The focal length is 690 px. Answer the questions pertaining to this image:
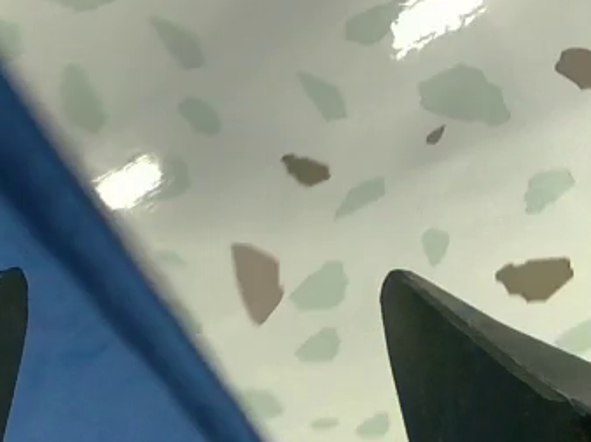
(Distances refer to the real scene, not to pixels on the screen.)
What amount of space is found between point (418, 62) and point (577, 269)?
0.260ft

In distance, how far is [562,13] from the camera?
161 mm

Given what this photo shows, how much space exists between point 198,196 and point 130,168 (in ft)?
0.06

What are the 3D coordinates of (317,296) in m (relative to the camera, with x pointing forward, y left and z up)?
(0.198, -0.006, -0.021)

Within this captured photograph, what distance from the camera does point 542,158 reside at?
18.1 cm

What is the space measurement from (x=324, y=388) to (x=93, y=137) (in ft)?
0.35

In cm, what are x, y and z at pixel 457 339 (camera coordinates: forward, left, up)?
(11.1, -2.5, -1.8)

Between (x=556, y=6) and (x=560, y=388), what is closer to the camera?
(x=560, y=388)

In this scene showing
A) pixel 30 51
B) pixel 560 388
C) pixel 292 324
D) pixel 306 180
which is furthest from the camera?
pixel 292 324

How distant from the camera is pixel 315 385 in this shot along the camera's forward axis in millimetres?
217

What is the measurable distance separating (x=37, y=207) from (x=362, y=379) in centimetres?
11.1

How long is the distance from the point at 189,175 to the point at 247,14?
1.70 inches

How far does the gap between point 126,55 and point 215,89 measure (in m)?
0.02

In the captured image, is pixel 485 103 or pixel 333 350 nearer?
pixel 485 103

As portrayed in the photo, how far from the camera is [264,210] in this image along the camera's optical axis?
0.18 m

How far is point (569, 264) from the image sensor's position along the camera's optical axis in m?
0.20

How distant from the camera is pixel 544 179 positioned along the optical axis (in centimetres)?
18.4

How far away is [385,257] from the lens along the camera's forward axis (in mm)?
192

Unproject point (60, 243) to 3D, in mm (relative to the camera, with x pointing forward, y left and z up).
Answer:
(175, 62, -6)

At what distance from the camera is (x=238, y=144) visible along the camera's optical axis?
170 mm

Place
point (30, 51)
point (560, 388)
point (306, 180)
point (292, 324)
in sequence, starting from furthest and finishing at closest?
point (292, 324), point (306, 180), point (30, 51), point (560, 388)

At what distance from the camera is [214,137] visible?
0.17 meters

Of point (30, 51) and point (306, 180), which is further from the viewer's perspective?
point (306, 180)
